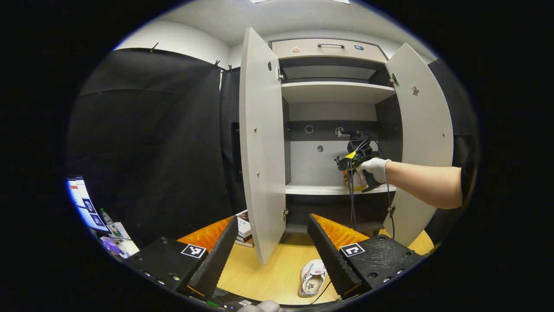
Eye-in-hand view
Would you say the shoe cabinet seen at 333,93 or point 245,87 is farther from the camera? Answer: The shoe cabinet seen at 333,93.
Checking: how far is point 168,174 from my camera right now in inches? Answer: 24.3 in.
What is the depth value of point 181,115 in inches? Answer: 26.0 in.
What distance is point 283,212 from the camera at in inches? Answer: 17.9 in.
